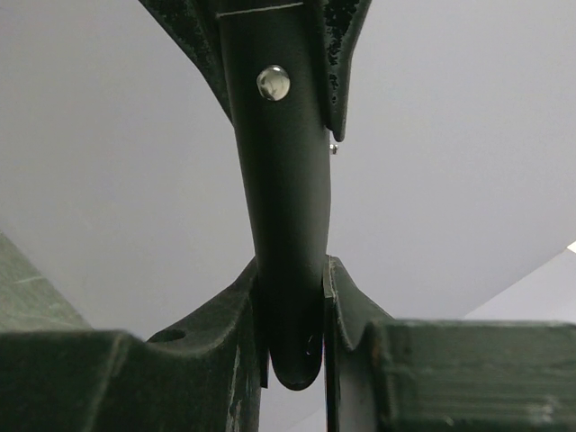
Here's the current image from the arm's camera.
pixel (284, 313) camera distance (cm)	10.8
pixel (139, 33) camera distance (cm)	60.6
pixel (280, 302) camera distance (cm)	10.7
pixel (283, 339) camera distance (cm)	11.2
